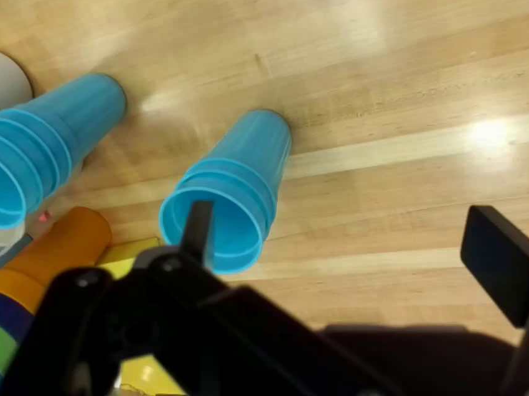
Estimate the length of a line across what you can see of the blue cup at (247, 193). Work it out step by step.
True size ~ 6.6 cm
Endpoints: (197, 163), (275, 211)
Size in the image = sqrt((275 - 197)**2 + (211 - 163)**2) = 92 px
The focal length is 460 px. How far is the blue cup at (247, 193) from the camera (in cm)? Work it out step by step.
Distance = focal length * true size / size in the image = 460 * 6.6 / 92 = 33.0 cm
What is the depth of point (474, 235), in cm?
15.3
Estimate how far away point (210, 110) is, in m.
0.443
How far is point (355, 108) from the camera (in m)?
0.401
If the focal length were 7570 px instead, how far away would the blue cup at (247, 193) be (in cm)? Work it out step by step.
Distance = focal length * true size / size in the image = 7570 * 6.6 / 92 = 543.1 cm
